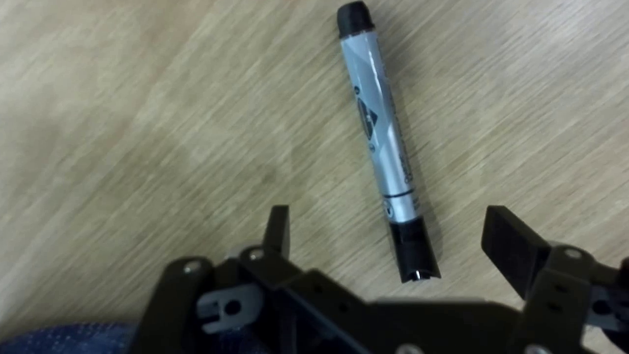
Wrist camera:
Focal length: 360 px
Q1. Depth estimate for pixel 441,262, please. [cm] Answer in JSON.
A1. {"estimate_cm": 19.2}

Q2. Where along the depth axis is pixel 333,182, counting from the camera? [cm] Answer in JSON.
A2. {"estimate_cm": 18.1}

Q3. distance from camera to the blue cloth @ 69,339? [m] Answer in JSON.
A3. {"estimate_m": 0.173}

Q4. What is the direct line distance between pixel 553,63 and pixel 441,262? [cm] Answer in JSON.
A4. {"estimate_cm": 11.0}

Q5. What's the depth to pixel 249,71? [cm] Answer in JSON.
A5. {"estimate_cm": 16.6}

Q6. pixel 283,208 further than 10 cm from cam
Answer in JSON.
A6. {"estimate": true}

